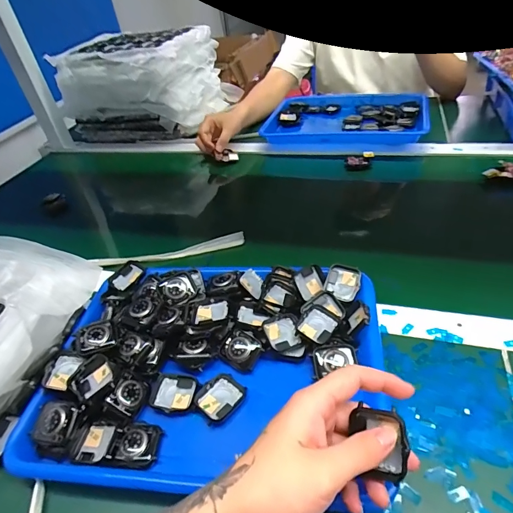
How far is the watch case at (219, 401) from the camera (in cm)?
36.1
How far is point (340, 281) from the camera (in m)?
0.425
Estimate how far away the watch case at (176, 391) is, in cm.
37.6
